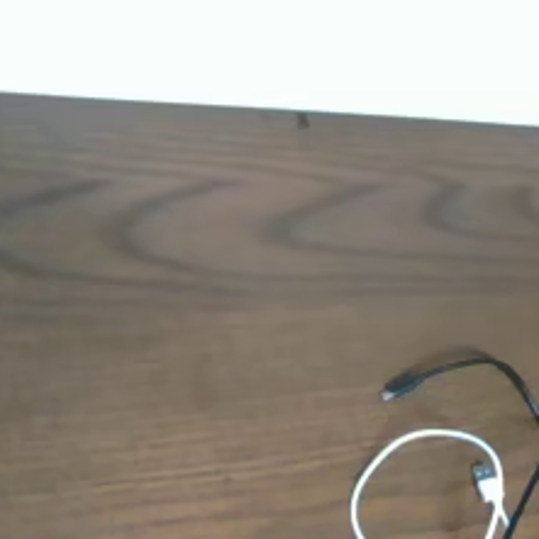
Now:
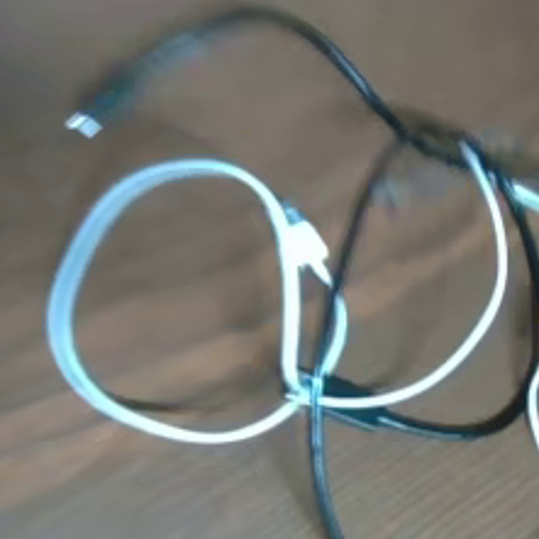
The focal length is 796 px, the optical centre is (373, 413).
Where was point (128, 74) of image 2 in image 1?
[413, 375]
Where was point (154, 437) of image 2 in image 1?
out of view
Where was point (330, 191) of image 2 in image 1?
[511, 463]
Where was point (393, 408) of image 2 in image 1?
out of view
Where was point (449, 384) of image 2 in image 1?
out of view
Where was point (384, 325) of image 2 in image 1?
out of view
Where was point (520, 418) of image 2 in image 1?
out of view
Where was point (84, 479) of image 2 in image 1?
out of view
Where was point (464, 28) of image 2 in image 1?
out of view
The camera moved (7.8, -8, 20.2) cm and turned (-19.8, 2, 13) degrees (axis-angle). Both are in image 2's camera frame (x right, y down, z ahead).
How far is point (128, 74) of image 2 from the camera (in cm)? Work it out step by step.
Same point in image 1: (413, 375)
Lens distortion: small
Without the rotation = (413, 375) rotated by (19.8, -2, -13) degrees = (344, 80)
Parallax in x = 344 - 128 = 216 px
Pixels from centre = 344 - 373 = -29 px
Depth = (focal length * move right - pixels from centre * move ahead) / parallax = (796 * 7.8 - (-29) * 20.2) / 216 = (6208.8 - (-585.8)) / 216 = 6794.6 / 216 = 31.5 cm
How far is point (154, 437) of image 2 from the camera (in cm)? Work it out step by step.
Same point in image 1: out of view, so can't triangulate
Depth by eye: about 29.6 cm
